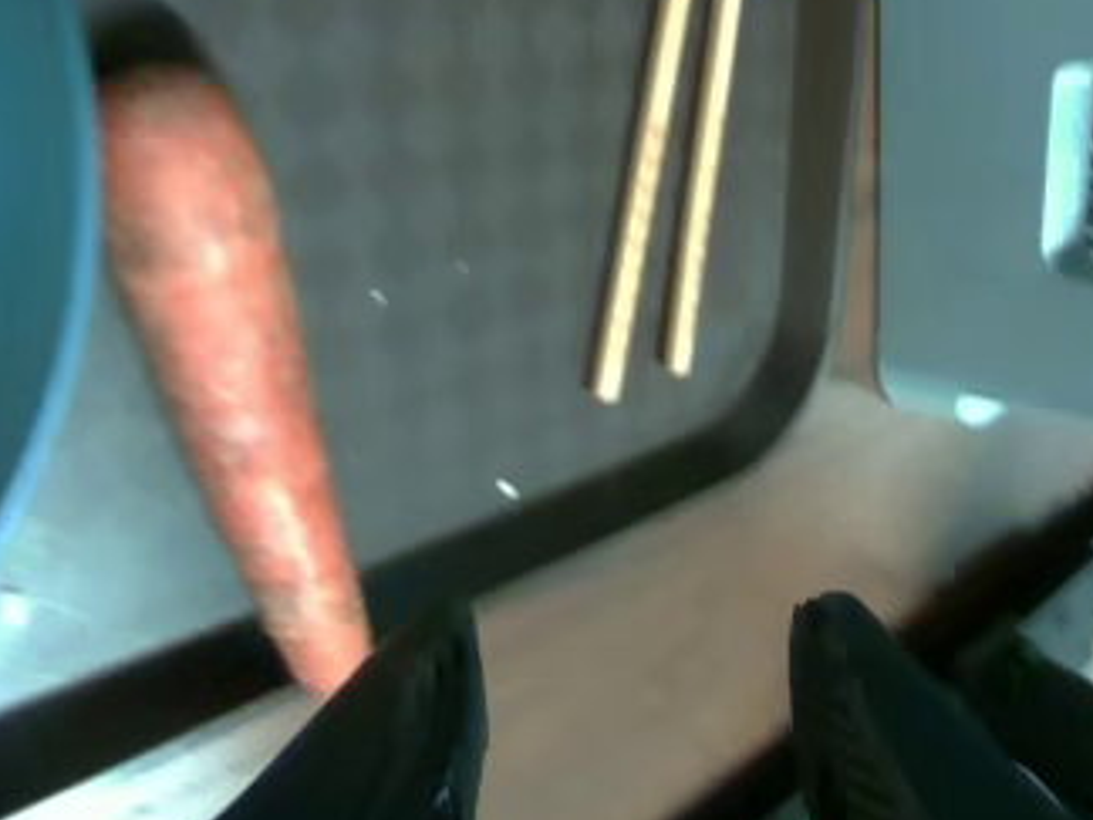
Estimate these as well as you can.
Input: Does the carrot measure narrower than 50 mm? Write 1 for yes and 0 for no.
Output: 1
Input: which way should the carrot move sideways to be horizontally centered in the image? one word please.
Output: Right.
